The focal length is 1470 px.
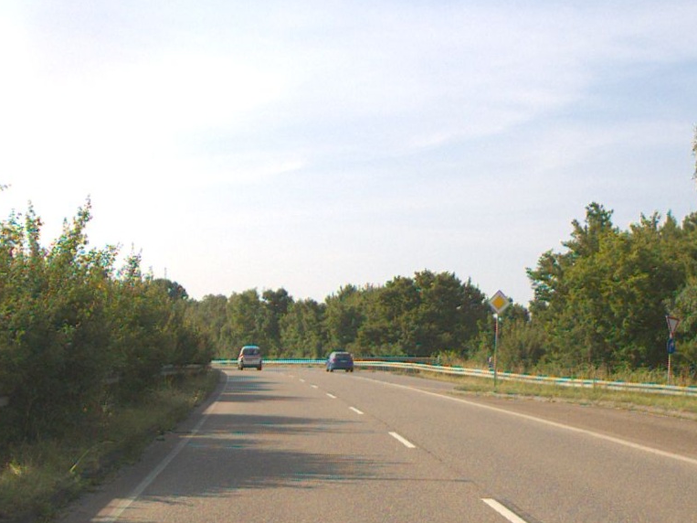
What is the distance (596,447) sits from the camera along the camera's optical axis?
22443 millimetres

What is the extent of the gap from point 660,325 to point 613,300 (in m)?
2.47

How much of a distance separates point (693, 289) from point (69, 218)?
144ft

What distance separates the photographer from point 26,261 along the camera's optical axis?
1963cm

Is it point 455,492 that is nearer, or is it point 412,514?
point 412,514

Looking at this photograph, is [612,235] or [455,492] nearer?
[455,492]

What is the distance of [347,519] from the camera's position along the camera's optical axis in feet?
42.1

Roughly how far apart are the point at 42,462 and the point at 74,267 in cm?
409

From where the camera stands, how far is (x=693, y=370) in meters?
62.0

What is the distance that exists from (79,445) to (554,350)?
5826 cm

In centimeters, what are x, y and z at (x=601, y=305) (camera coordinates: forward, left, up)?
(6544, -1118, -187)

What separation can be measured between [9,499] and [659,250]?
5734 cm

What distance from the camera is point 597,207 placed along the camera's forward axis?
7828 centimetres

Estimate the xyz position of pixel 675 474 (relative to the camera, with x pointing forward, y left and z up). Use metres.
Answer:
(17.57, -3.90, -2.42)

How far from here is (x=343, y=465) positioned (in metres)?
18.5

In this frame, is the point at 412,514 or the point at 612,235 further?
the point at 612,235

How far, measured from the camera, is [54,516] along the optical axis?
1287 cm

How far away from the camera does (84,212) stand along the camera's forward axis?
1910cm

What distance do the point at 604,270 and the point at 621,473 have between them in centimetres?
4804

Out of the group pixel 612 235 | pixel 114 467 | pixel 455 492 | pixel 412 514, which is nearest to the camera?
pixel 412 514

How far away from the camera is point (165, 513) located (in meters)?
13.3

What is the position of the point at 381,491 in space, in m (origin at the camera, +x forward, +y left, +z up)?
(15.43, -0.34, -2.30)

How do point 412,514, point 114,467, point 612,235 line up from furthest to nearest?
point 612,235, point 114,467, point 412,514
